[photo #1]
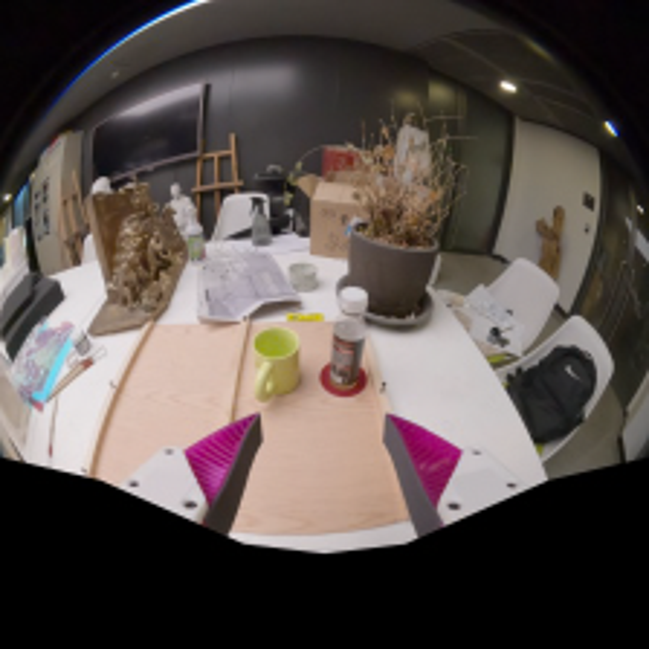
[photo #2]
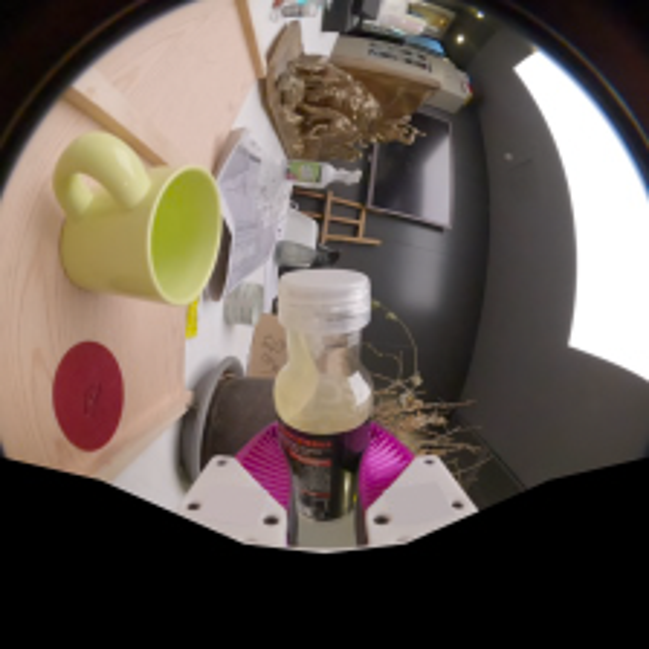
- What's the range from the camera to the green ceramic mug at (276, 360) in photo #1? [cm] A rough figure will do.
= 38
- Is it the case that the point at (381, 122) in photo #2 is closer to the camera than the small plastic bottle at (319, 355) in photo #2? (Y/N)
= N
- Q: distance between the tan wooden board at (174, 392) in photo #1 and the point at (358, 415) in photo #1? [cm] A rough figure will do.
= 35
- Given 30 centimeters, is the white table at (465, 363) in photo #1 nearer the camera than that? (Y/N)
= N
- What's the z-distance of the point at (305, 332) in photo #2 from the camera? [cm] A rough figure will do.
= 9
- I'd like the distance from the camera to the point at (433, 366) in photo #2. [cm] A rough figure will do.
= 257
